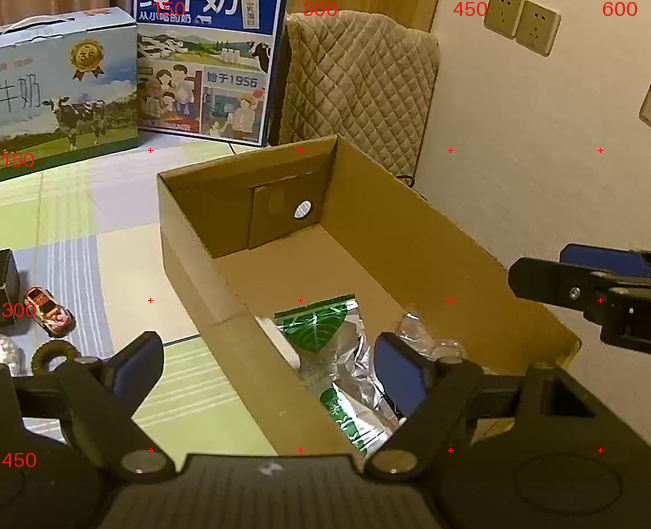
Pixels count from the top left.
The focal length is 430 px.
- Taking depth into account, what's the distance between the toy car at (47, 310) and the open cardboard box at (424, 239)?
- I'd say 376 mm.
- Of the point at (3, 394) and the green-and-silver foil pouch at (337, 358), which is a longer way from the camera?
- The green-and-silver foil pouch at (337, 358).
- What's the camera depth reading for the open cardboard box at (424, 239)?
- Roughly 418 mm from the viewpoint.
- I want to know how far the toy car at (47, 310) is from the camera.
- The toy car at (47, 310) sits about 347 mm away.
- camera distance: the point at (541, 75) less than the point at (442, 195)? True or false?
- True.
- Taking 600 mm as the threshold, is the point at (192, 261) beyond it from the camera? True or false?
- False.
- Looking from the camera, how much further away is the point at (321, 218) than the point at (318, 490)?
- Around 486 mm, I think.
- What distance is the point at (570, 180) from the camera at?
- Estimated at 718 mm.
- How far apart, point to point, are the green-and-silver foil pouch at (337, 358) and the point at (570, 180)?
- About 630 mm apart.
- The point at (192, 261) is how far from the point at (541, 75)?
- About 736 mm, straight-line.
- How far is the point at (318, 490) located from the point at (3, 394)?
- 64 mm or so.
